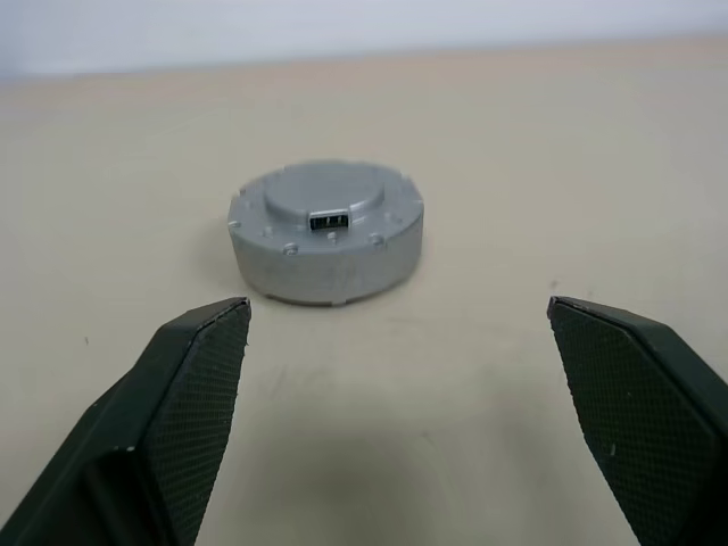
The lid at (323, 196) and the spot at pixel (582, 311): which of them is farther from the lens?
the lid at (323, 196)
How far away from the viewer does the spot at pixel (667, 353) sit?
approx. 6.8 centimetres
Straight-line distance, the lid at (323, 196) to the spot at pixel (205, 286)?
approx. 6.7 centimetres
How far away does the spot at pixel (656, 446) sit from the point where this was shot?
approx. 6.6 centimetres
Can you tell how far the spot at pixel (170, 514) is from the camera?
approx. 6.1 centimetres
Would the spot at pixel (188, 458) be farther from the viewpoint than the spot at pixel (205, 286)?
no
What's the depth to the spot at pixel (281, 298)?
approx. 19.2 centimetres
